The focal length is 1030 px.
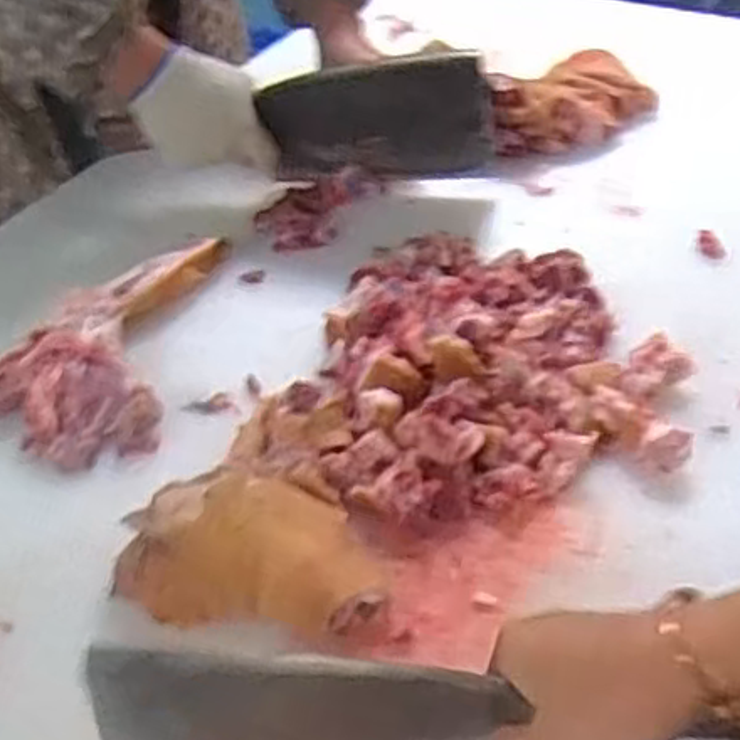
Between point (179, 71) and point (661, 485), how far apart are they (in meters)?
0.534

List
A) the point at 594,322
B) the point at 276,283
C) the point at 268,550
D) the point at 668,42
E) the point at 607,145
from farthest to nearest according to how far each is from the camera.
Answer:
1. the point at 668,42
2. the point at 607,145
3. the point at 276,283
4. the point at 594,322
5. the point at 268,550

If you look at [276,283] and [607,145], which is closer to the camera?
[276,283]

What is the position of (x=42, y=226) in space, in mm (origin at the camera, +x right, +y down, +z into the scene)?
(-308, -136, 956)

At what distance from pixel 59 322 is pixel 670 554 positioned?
0.495m

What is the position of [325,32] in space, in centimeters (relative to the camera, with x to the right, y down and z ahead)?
(-4.6, -34.2, 104.9)

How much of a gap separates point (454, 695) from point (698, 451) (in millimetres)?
315

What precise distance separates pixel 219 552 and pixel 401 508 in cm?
12.5

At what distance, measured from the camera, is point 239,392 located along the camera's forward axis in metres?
0.778

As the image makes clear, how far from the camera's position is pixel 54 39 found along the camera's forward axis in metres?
0.855

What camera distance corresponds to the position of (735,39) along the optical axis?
1208mm

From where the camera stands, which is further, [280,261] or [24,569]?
[280,261]

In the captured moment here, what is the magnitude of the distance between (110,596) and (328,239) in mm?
403

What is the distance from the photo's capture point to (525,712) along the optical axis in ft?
1.604

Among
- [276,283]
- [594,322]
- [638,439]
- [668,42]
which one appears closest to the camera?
[638,439]

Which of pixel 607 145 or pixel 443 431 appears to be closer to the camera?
pixel 443 431

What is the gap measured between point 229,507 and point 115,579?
0.088 meters

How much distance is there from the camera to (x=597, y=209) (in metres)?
0.955

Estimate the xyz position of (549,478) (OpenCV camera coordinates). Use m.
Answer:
(0.121, 0.073, 0.704)

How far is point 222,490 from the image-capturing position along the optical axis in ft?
2.128

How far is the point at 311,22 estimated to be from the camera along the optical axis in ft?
3.448

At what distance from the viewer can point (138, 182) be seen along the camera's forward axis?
981 mm

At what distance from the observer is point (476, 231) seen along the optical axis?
3.095 ft
